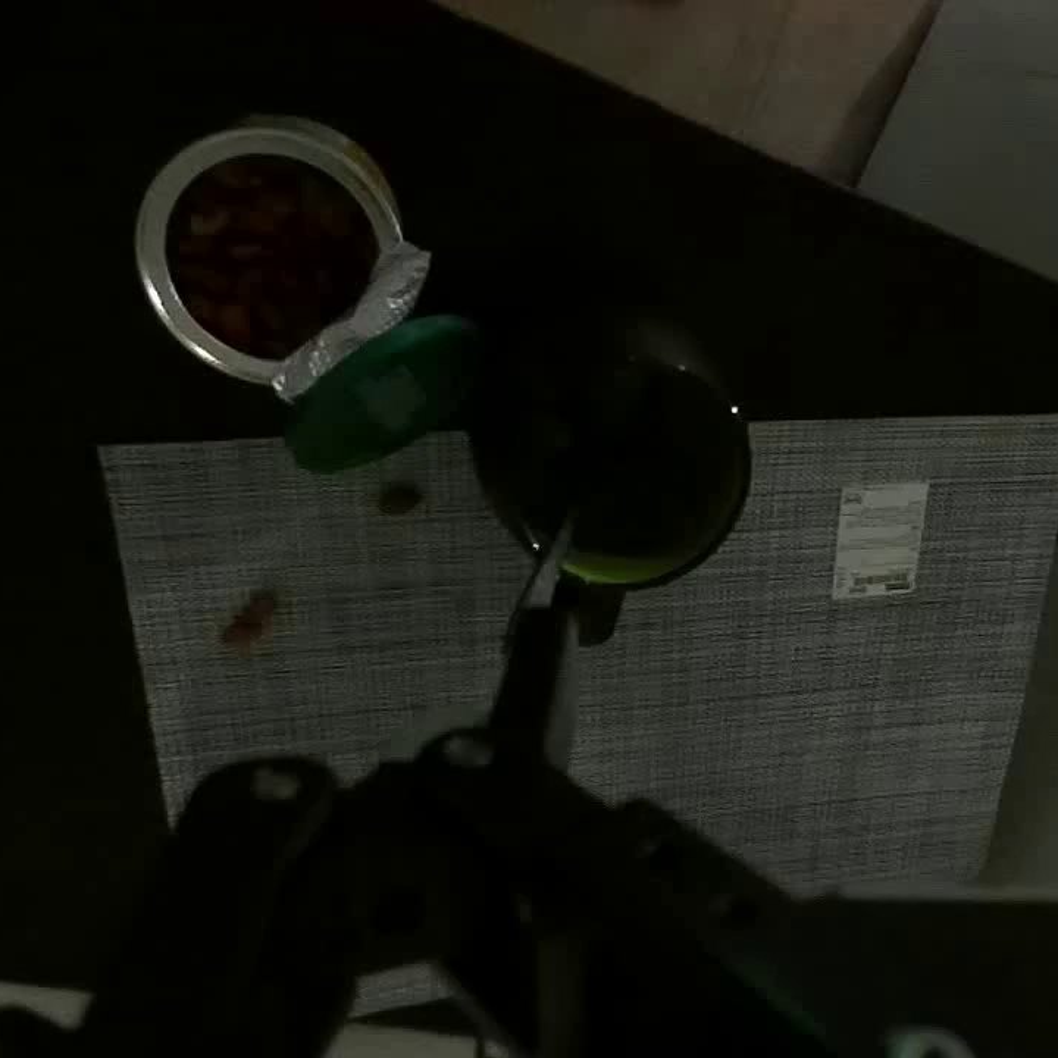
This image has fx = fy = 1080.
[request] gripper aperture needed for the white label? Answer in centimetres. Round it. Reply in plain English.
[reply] roughly 5 cm
